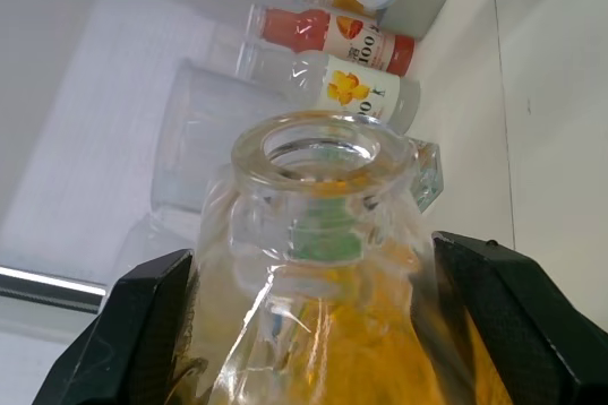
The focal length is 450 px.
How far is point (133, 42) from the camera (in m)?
0.705
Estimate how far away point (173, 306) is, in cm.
8.3
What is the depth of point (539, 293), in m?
0.071
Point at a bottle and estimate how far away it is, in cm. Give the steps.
Position in the image: (354, 40)
Edges: (249, 18), (412, 54)
Size in pixels = sqrt((412 - 249)^2 + (54 - 18)^2) = 167 px
True size ≈ 19.6 cm
Depth = focal length * true size / size in pixels = 450 * 19.6 / 167 = 52.8 cm
